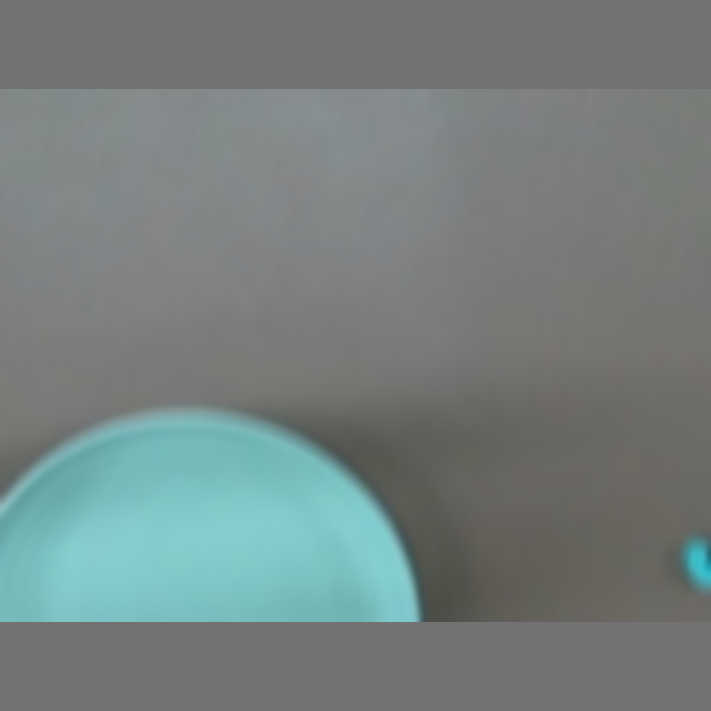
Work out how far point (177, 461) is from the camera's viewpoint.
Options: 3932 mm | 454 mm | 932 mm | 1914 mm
454 mm
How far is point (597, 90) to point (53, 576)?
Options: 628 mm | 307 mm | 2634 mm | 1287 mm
307 mm
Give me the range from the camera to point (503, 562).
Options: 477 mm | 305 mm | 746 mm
477 mm
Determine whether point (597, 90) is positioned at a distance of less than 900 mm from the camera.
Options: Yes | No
Yes
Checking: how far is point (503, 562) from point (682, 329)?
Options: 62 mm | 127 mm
127 mm
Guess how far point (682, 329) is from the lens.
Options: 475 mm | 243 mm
475 mm
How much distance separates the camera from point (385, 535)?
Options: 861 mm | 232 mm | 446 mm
446 mm
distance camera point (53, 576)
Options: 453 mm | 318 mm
453 mm
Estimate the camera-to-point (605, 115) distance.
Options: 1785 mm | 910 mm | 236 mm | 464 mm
464 mm
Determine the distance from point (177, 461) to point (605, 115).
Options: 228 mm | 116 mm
228 mm
